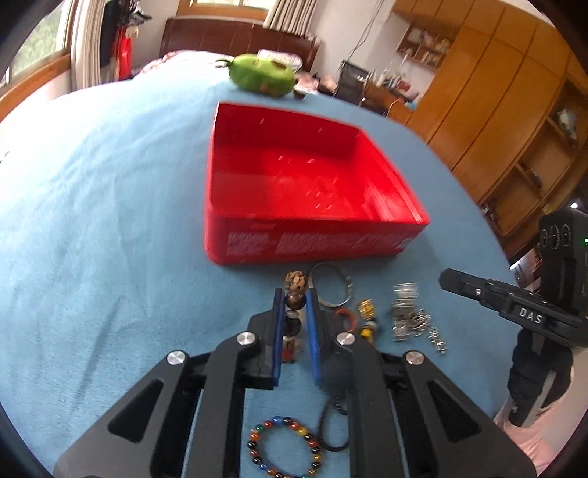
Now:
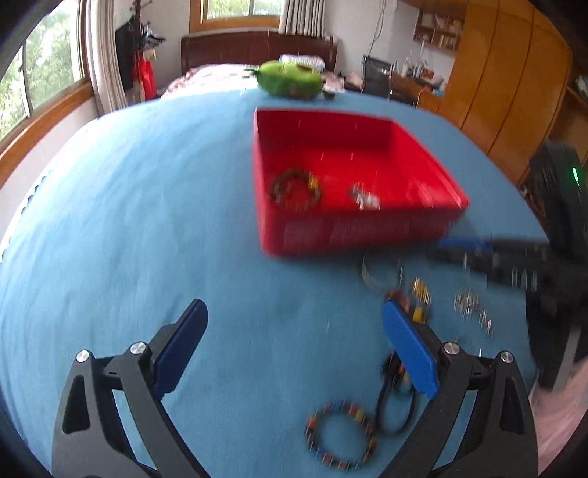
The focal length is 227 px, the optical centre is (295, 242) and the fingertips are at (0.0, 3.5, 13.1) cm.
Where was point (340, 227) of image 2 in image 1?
[288, 235]
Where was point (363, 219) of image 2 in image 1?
[314, 229]
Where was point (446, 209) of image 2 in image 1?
[404, 226]
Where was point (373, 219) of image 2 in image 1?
[326, 230]
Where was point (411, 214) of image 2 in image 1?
[367, 228]
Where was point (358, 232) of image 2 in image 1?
[308, 242]
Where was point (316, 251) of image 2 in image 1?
[262, 259]
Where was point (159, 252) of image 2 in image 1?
[104, 246]
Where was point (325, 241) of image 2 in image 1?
[271, 249]
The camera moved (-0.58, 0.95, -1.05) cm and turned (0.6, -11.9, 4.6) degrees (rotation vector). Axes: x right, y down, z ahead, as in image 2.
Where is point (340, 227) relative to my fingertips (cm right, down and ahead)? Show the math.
In image 1: (288, 235)
Lens distortion: small
Without the rotation = (288, 235) rotated by (-0.6, 11.9, -4.6) degrees = (335, 236)
Shift in y = 236 - 227 = 9 px, too small to triangulate
Depth by eye ≈ 19.8 cm
Right of the camera = (x - centre x) × depth / focal length = (340 - 295) × 19.8 / 227 = 3.9 cm
Down from the camera = (y - centre y) × depth / focal length = (227 - 242) × 19.8 / 227 = -1.3 cm
From the fingertips = (right, down, depth) - fingertips = (3.9, -1.3, 19.8) - (0.0, 3.5, 13.1) = (3.9, -4.8, 6.7) cm
If I closed now, would that point be between the fingertips? no
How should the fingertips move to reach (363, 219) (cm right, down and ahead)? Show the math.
In image 1: (314, 229)
Lens distortion: small
Without the rotation = (314, 229) rotated by (-0.6, 11.9, -4.6) degrees = (362, 227)
Shift in y = 227 - 219 = 8 px, too small to triangulate
Depth by eye ≈ 19.5 cm
Right of the camera ≈ 6.0 cm
Down from the camera ≈ -2.0 cm
From the fingertips = (right, down, depth) - fingertips = (6.0, -2.0, 19.5) - (0.0, 3.5, 13.1) = (6.0, -5.5, 6.4) cm
If I closed now, would that point be between the fingertips? no
